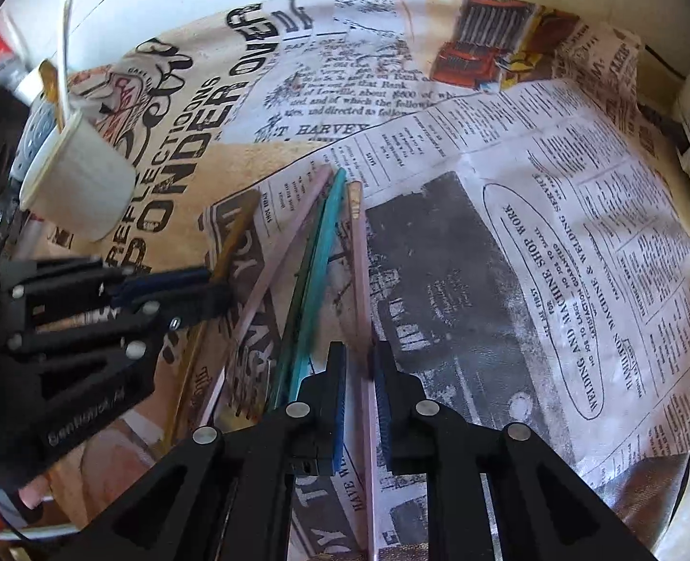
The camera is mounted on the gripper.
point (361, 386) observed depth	0.124m
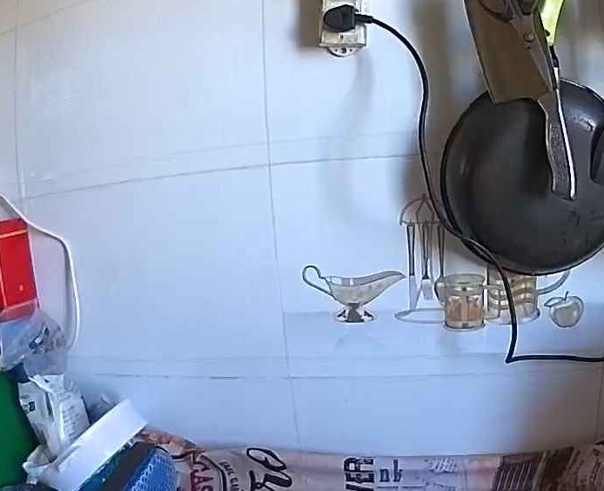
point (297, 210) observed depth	0.709m
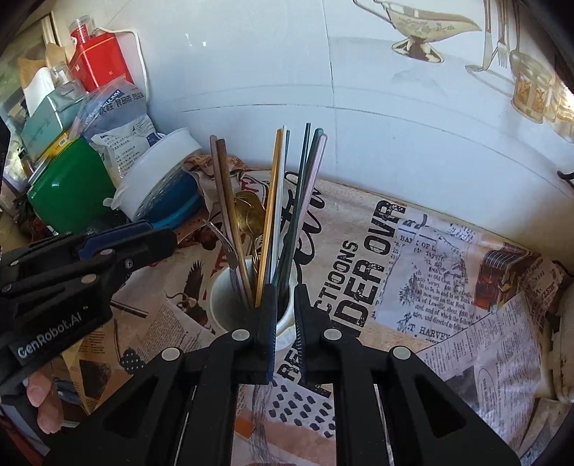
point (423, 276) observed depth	0.275m
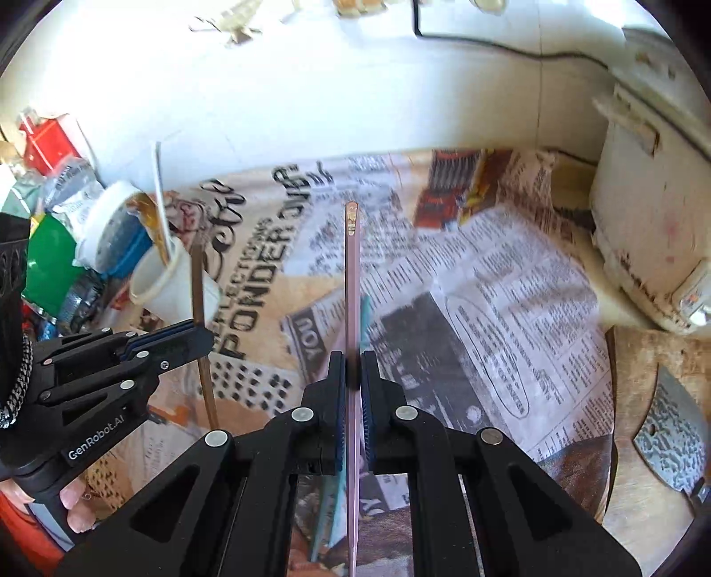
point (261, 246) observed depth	0.362m
